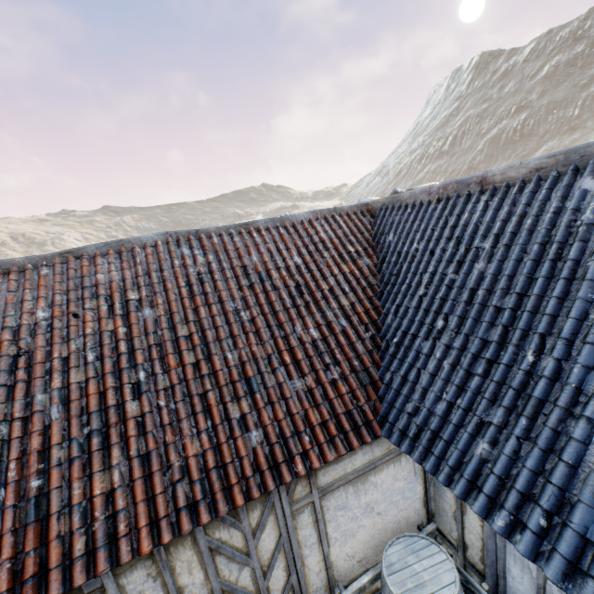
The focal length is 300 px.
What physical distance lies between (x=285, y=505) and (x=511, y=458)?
2.51 meters

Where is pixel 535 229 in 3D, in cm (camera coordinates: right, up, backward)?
(274, 77, -341)

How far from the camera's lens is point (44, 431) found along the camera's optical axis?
11.0 feet

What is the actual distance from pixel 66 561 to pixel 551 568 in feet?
13.4

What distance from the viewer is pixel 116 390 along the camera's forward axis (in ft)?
12.2

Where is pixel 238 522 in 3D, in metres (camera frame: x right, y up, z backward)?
(-0.67, -2.58, -3.40)

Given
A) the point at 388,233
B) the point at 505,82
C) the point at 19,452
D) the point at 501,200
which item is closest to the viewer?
the point at 19,452

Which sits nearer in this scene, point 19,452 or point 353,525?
point 19,452

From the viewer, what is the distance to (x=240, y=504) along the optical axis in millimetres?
3189

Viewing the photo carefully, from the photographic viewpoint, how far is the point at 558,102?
64.0m

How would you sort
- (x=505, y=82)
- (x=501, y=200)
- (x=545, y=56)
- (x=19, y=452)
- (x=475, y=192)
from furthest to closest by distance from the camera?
(x=505, y=82)
(x=545, y=56)
(x=475, y=192)
(x=501, y=200)
(x=19, y=452)

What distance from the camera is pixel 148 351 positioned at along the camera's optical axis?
4.06m

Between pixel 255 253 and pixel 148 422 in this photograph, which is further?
pixel 255 253

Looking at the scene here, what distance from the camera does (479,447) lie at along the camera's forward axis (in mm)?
2891

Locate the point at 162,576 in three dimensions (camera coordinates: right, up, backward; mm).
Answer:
(-1428, -2979, -3162)

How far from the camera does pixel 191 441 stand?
3.49 meters

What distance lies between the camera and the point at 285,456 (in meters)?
3.57

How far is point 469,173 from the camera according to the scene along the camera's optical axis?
236 ft

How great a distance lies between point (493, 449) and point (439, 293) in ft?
6.67

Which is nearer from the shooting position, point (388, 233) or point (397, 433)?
point (397, 433)

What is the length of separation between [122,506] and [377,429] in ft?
9.78

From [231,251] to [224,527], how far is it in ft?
13.0

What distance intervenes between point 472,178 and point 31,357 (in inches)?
259
